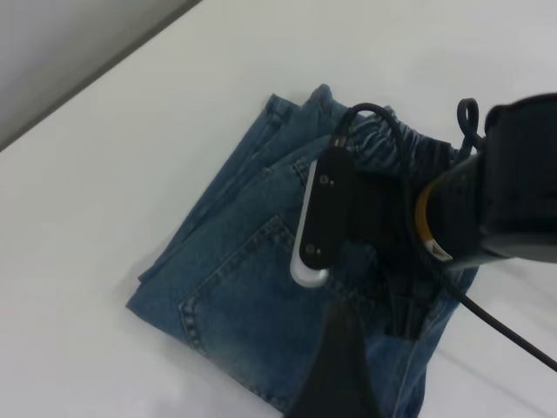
The spot at column 397, row 234 is it farther from camera than the pants seen at column 236, row 295?
Options: No | Yes
No
The spot at column 331, row 198 is it farther from camera than the spot at column 155, row 333?
Options: Yes | No
No
The spot at column 462, row 36 is it farther from camera than the spot at column 191, row 381?
Options: Yes | No
Yes
How far does the spot at column 21, row 205 lie from the point of view of this shot?
Options: 8 inches | 2 inches | 17 inches | 4 inches
17 inches
How much is the distance from the pants seen at column 236, row 295 to the spot at column 462, row 36?
Options: 9 inches | 22 inches | 14 inches
14 inches
the depth at the spot at column 290, row 379?
Options: 34 inches | 16 inches
16 inches
